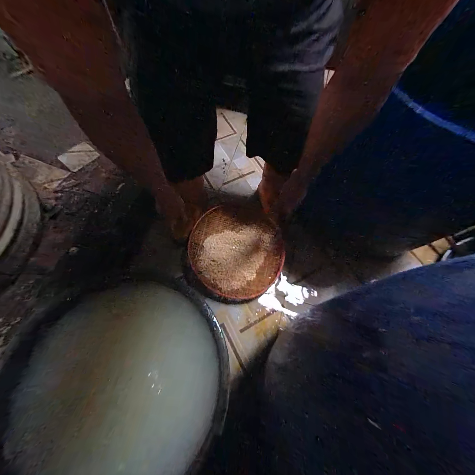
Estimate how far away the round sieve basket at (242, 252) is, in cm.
82.9
